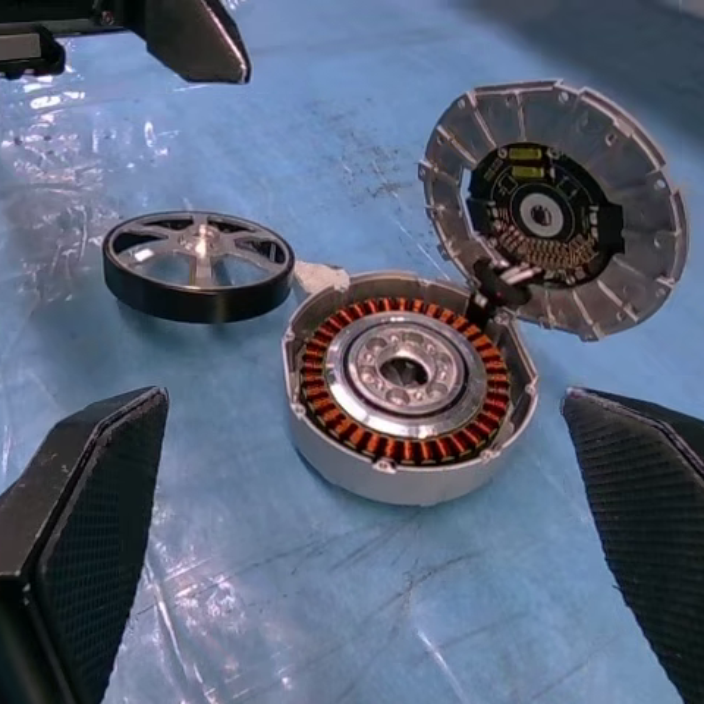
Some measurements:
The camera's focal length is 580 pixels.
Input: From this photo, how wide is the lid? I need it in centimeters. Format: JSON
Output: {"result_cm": 8.8}
